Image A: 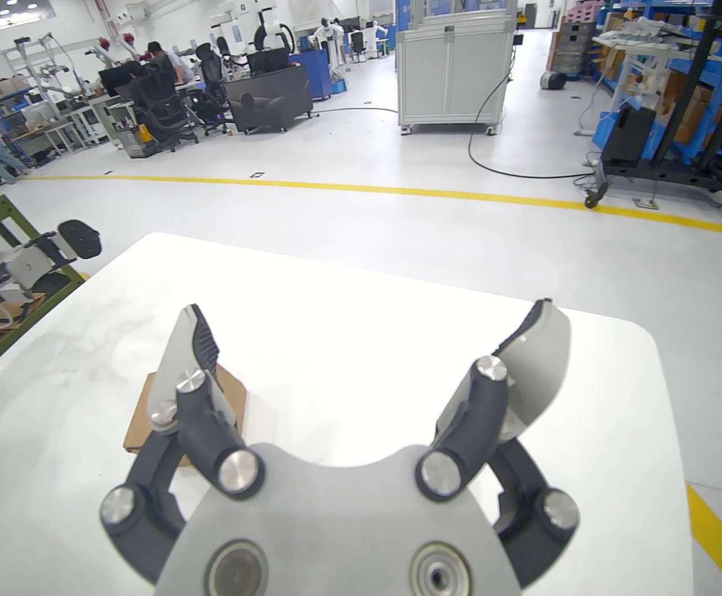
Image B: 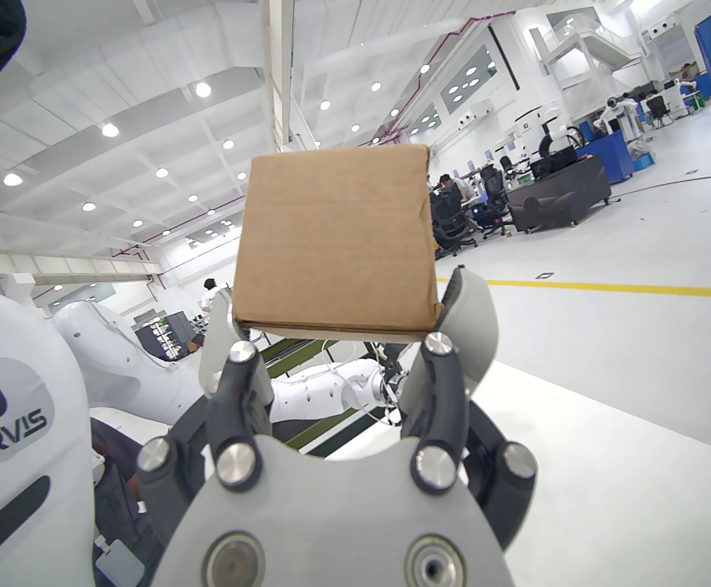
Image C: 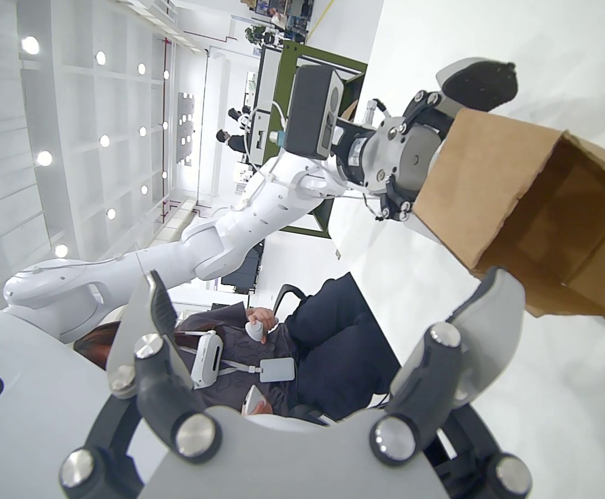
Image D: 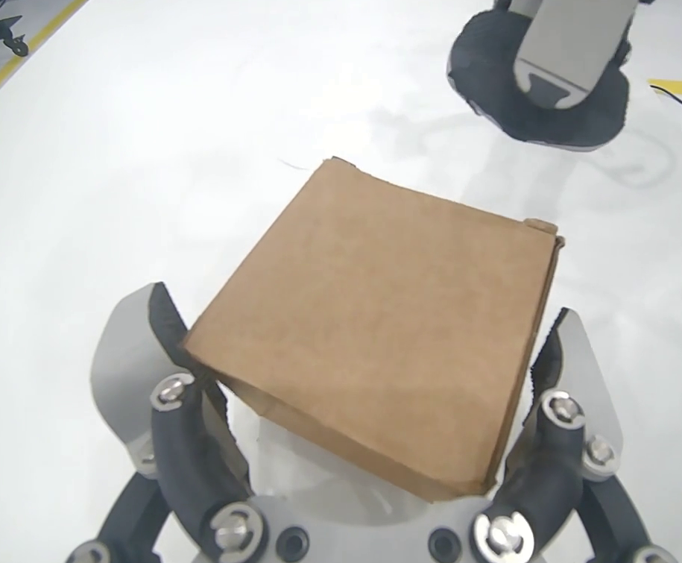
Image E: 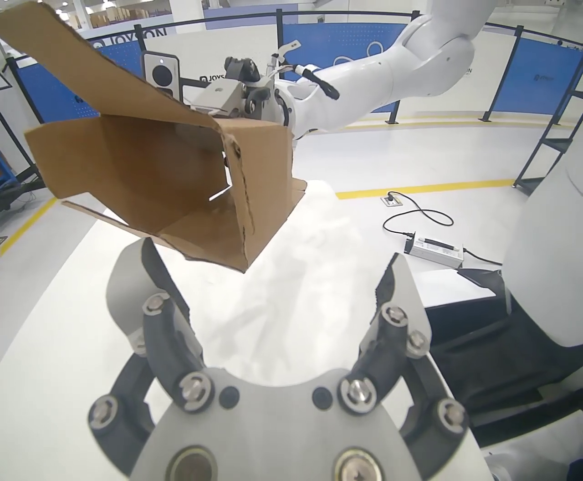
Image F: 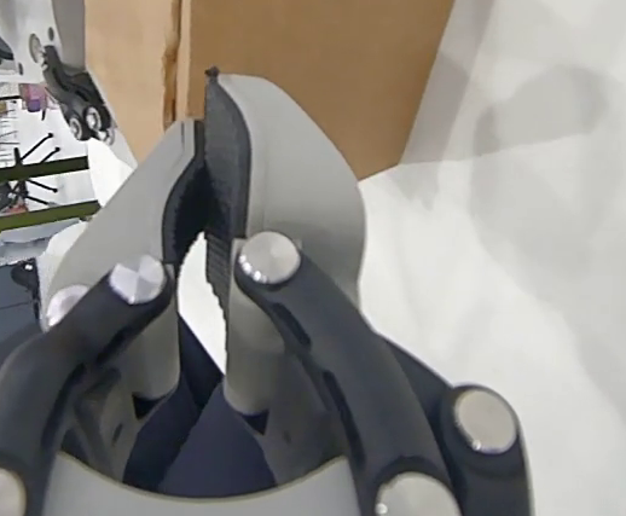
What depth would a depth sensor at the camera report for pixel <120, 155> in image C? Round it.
about 16 feet
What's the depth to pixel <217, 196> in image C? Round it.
about 20 feet
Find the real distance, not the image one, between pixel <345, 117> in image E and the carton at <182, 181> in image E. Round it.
about 1 foot
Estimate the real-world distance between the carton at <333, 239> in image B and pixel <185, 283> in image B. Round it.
about 22 feet
